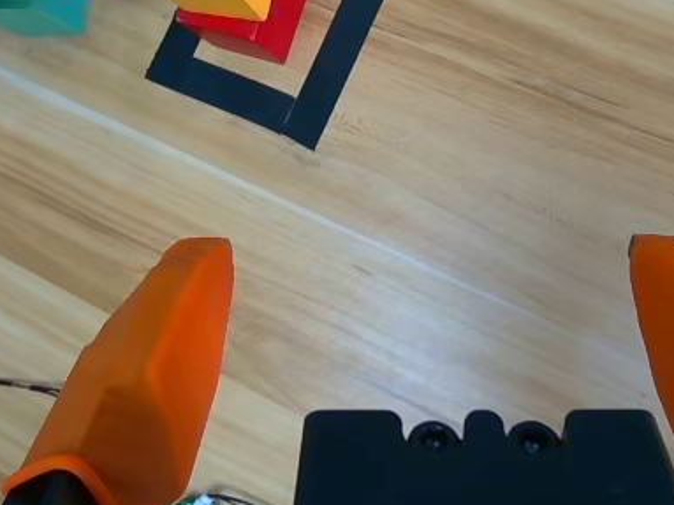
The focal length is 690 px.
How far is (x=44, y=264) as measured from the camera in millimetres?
379

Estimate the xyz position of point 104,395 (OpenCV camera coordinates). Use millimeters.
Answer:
(-32, 20, 100)

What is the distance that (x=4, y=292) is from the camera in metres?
0.39

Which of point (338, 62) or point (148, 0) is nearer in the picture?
point (338, 62)

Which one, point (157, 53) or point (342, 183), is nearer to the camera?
point (342, 183)

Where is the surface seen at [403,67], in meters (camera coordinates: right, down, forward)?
(0.033, -0.090, 0.329)

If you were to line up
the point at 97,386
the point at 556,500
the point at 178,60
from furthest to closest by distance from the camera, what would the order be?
the point at 178,60 > the point at 97,386 > the point at 556,500

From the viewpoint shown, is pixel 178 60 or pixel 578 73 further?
pixel 178 60

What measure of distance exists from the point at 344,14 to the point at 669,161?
0.17m

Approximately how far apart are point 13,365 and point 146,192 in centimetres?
11.7

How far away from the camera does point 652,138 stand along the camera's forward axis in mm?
298

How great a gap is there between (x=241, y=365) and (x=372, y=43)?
0.17 m

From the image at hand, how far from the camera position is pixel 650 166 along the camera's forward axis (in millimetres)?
297

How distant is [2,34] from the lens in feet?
1.28

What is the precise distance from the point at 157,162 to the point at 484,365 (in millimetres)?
194

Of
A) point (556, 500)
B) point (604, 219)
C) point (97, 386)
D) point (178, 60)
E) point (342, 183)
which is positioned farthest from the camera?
point (178, 60)

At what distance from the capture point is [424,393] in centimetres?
32.3

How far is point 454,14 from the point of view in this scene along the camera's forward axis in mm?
323

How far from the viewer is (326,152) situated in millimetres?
339

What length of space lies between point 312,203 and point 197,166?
64mm

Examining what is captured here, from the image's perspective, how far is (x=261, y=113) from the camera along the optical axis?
0.35 metres

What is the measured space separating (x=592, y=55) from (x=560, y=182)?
61 millimetres

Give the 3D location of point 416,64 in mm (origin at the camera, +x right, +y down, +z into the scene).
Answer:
(38, -91, 328)
